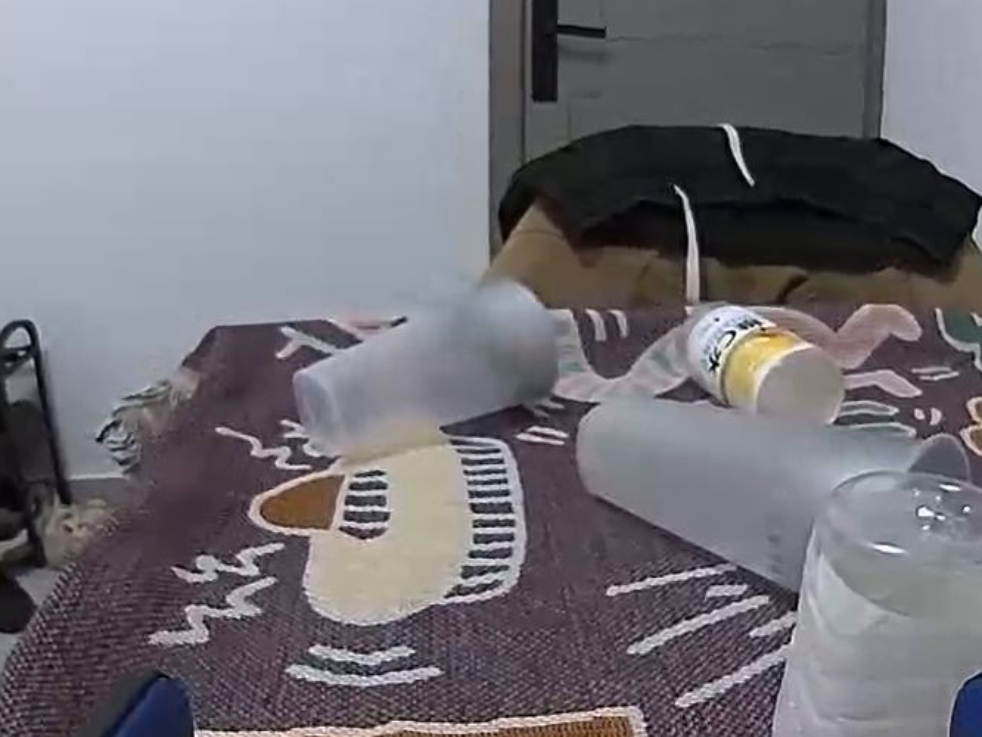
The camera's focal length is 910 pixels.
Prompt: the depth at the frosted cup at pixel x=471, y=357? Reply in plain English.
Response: Roughly 55.0 cm from the viewpoint.

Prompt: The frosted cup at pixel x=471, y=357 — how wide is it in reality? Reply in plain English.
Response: I'd put it at 6.8 cm.

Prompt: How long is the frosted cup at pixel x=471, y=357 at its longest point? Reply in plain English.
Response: It comes to about 16.3 cm.

